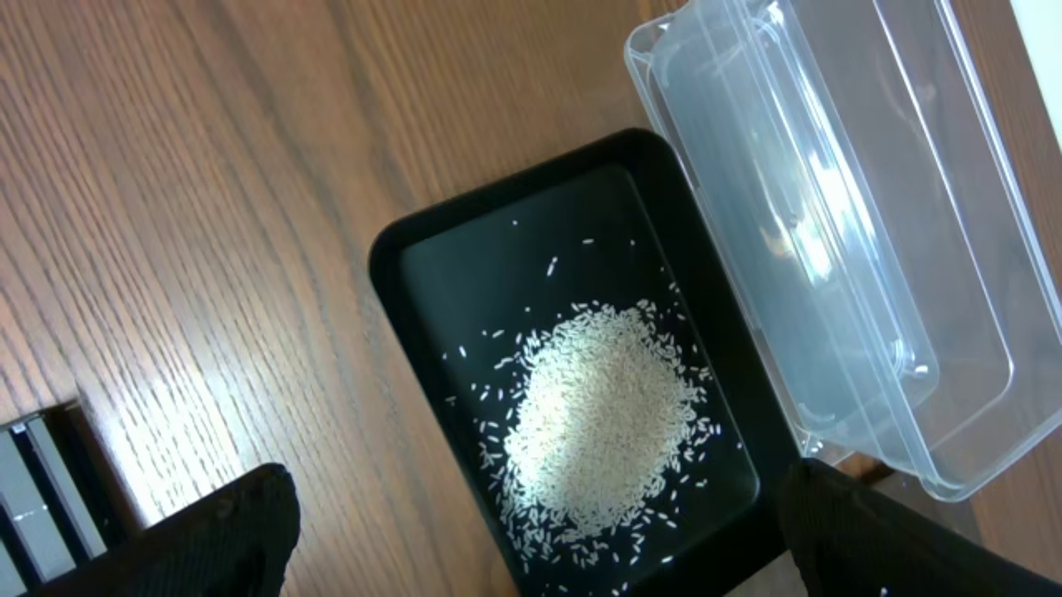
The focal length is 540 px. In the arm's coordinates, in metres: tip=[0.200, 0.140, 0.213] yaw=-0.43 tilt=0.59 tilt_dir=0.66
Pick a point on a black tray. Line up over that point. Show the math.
Black tray: pixel (458, 262)
Where the gripper would land: (420, 380)
Error right in the picture ≈ 0.021 m
Error up in the picture ≈ 0.067 m
Picture right, in the arm's axes = (cos(yaw), sin(yaw)) = (cos(-0.43), sin(-0.43)) = (0.909, -0.417)
Picture up, in the arm's axes = (-sin(yaw), cos(yaw)) = (0.417, 0.909)
Move = error right × picture right + error up × picture up = 0.021 × (0.909, -0.417) + 0.067 × (0.417, 0.909) = (0.047, 0.052) m
New position = tip + move = (0.200, 0.140) + (0.047, 0.052) = (0.247, 0.192) m
Distance to move = √(0.047² + 0.052²) = 0.070 m
Lined up already (within 0.02 m)? 0.070 ≥ 0.02, so no
